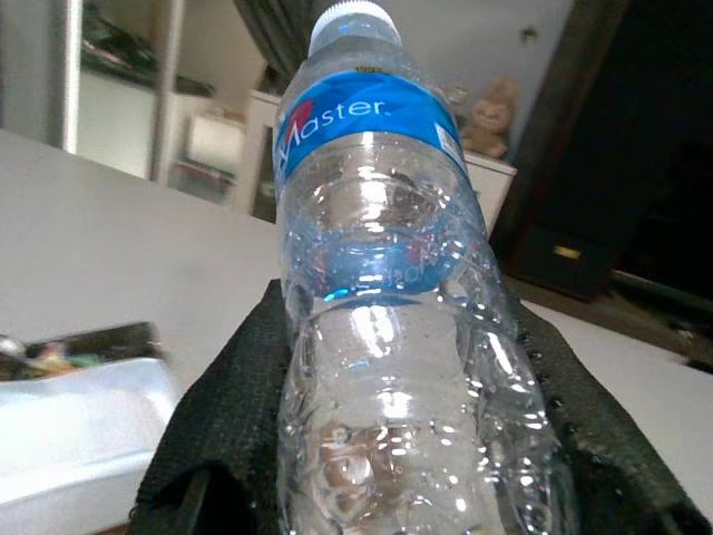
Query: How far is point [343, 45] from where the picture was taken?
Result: The camera sees point [343, 45] at a depth of 5.0 inches.
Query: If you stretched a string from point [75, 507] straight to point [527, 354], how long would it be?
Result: distance from point [75, 507] to point [527, 354] is roughly 9.4 inches
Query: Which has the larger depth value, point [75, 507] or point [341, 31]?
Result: When point [75, 507] and point [341, 31] are compared by camera distance, the farther is point [75, 507].
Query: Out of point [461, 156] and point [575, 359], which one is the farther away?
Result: Of point [461, 156] and point [575, 359], the camera is farther from point [461, 156].
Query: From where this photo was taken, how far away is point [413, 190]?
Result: From the lens, point [413, 190] is about 3.5 inches away.
